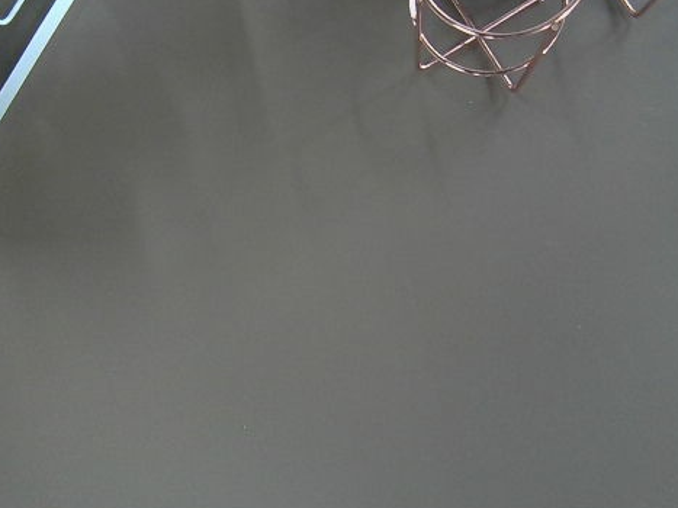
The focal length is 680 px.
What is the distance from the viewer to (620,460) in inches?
16.32

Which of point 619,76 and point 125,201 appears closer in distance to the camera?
point 619,76

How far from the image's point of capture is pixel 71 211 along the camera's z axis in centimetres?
45.5

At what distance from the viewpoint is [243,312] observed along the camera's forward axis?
1.447 ft

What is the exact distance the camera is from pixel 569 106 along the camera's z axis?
42.5cm

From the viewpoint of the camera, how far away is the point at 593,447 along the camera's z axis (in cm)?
41.6

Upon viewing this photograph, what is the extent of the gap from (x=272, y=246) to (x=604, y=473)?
25.0 centimetres

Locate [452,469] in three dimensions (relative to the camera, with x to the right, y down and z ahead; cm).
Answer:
(7.1, 13.4, 42.4)

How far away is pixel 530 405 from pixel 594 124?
0.595 ft

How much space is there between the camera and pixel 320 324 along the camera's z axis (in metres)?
0.436

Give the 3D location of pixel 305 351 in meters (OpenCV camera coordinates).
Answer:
(-0.021, 0.063, 0.436)

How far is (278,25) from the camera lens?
445 mm

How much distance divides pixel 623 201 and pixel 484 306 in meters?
0.109

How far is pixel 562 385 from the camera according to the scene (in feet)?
1.376

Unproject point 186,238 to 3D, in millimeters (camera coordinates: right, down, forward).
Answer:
(-100, -10, 446)

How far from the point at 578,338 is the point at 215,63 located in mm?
295

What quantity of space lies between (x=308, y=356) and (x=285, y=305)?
36 millimetres

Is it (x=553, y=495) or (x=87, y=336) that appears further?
(x=87, y=336)

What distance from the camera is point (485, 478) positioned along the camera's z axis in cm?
42.2

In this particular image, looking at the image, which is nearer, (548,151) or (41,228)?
(548,151)

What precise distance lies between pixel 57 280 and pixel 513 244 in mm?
300
